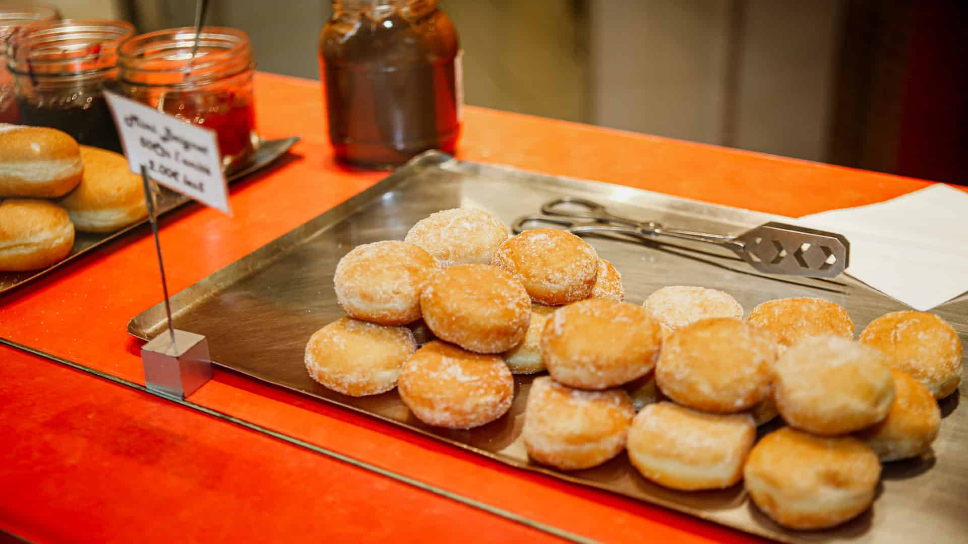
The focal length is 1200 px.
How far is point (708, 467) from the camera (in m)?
0.559
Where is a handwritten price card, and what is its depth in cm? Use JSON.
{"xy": [171, 151], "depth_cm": 60.8}
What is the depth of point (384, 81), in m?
0.940
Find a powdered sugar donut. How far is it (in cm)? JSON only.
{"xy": [689, 446], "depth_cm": 56.0}
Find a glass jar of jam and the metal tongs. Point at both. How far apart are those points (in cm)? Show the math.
Glass jar of jam: at (196, 82), depth: about 88.6 cm
Metal tongs: at (746, 244), depth: about 79.6 cm
Difference across the image: about 40.3 cm
Depth difference = 88.6 - 79.6 = 9.0 cm
Total distance = sqrt(difference across the image^2 + depth difference^2) = sqrt(40.3^2 + 9.0^2) = 41.3 cm
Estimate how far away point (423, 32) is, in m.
0.936
